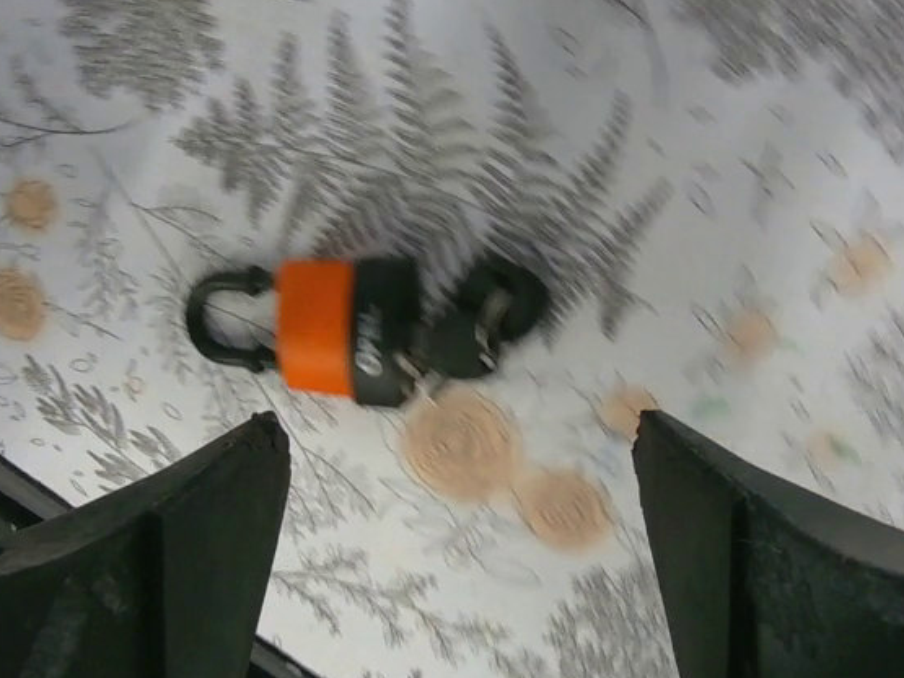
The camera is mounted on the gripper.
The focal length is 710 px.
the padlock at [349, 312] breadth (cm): 4
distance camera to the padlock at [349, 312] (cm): 21
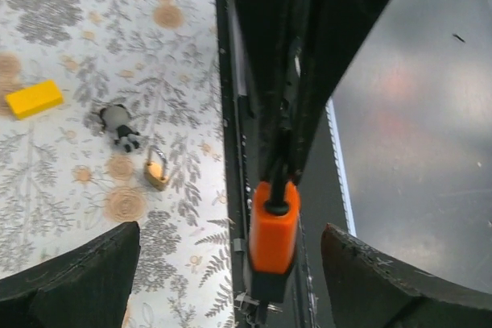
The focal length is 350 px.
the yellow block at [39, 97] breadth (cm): 3
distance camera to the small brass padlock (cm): 35
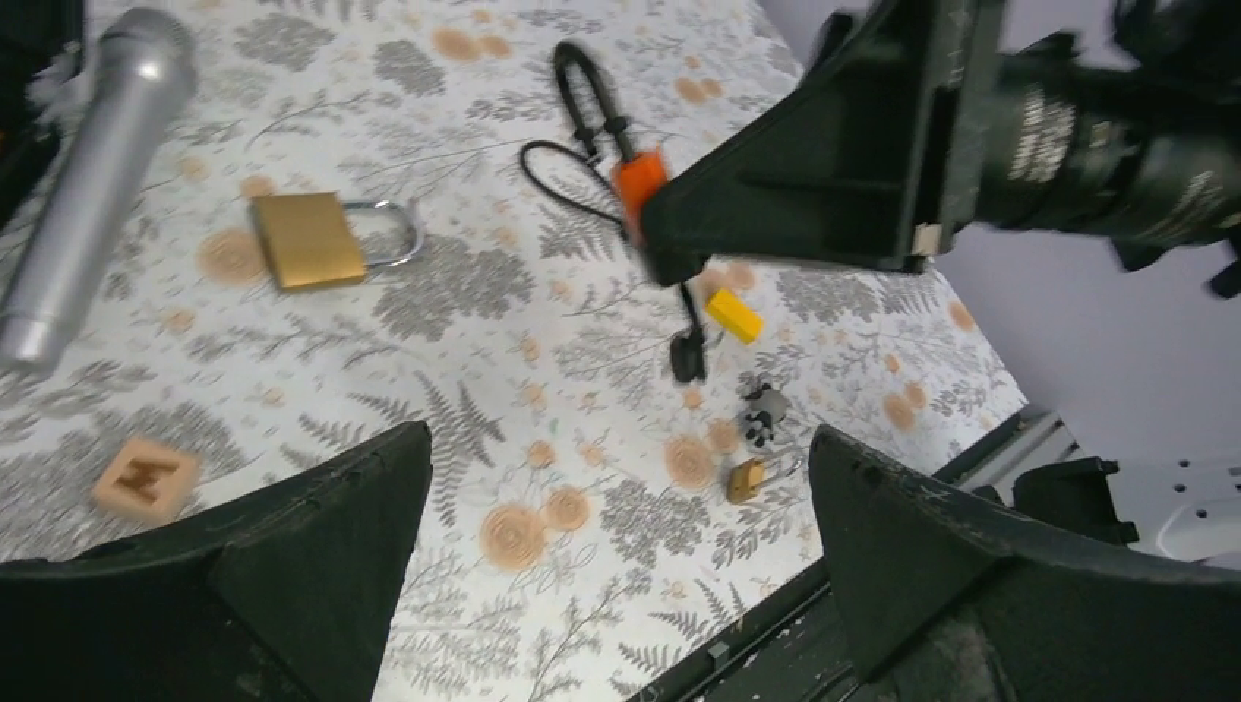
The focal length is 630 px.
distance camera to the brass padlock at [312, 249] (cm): 38
